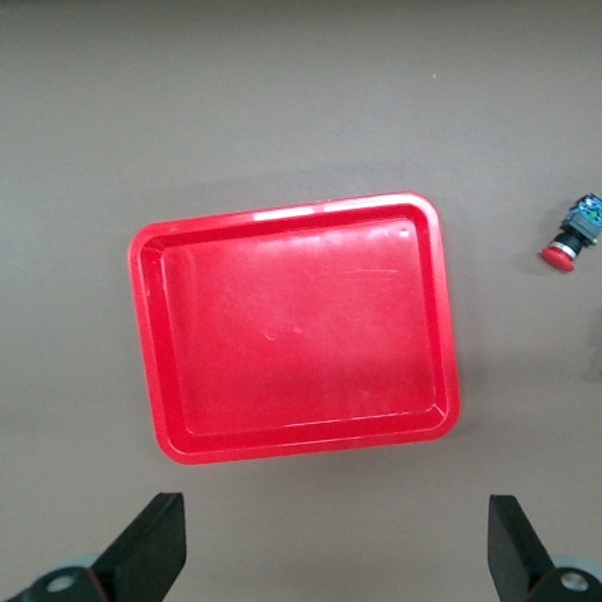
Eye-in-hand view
In the pointing direction, the distance still to close between the jaws and the red tray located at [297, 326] is 0.41 meters.
In this image, the red tray sits on the gripper's left.
